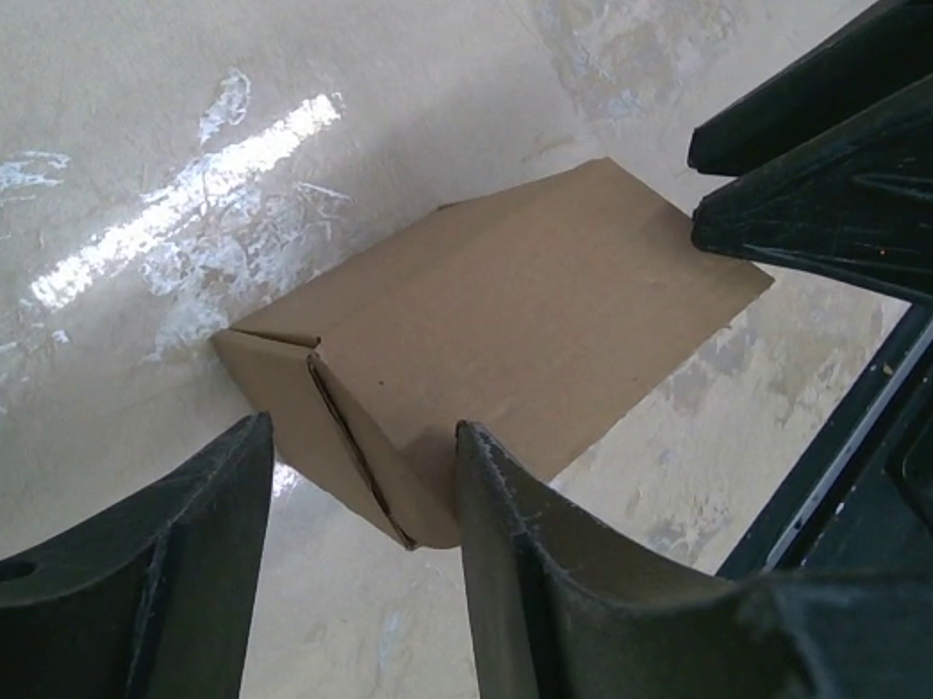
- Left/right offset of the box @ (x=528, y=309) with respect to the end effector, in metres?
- right 0.040 m
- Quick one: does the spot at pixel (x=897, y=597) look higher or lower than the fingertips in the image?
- lower
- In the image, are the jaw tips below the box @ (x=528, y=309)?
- yes
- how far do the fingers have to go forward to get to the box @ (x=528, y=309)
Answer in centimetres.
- around 3.6 cm
